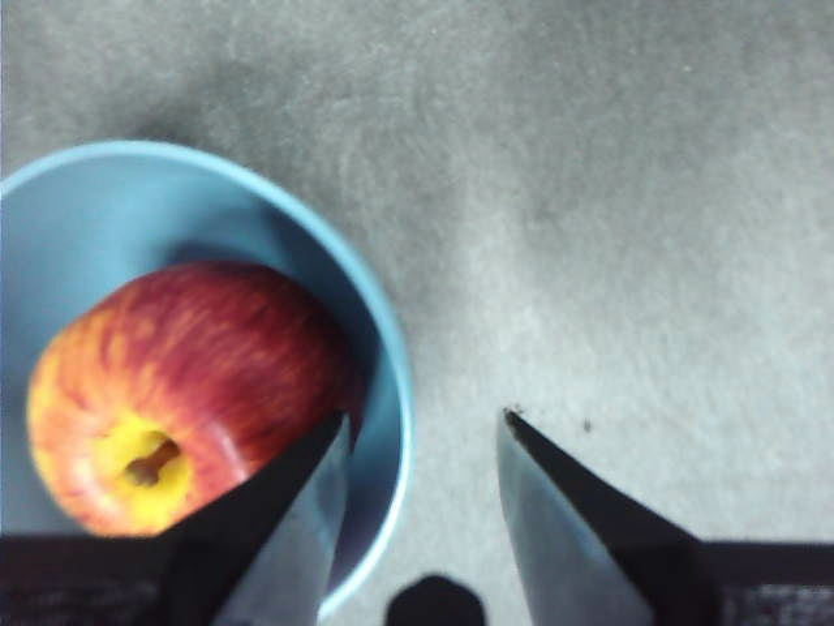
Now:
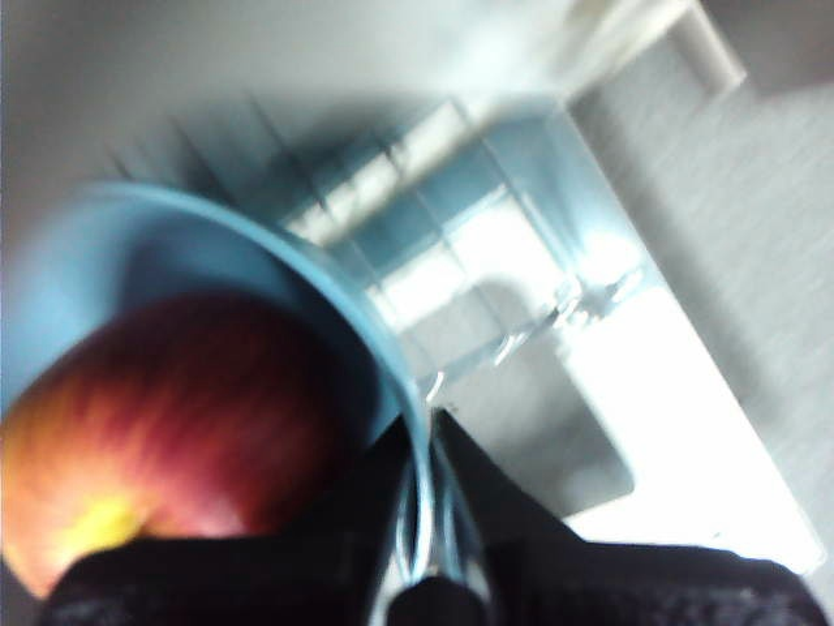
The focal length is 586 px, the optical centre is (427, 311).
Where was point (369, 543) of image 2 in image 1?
on the gripper
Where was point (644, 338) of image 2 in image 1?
out of view
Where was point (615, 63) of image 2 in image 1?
out of view
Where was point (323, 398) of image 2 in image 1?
moved
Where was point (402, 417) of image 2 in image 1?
on the gripper
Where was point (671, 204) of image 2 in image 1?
out of view
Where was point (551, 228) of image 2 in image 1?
out of view
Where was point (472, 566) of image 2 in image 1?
on the gripper
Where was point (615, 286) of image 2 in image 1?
out of view
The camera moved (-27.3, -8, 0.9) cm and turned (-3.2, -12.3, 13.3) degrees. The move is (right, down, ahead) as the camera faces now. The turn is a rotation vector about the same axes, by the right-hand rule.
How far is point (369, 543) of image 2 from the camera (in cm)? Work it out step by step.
Same point in image 1: it moves with the camera, so can't triangulate
Depth by eye ~ 7.3 cm
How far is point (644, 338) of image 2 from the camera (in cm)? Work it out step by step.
Same point in image 1: out of view, so can't triangulate
Depth by eye ~ 21.8 cm
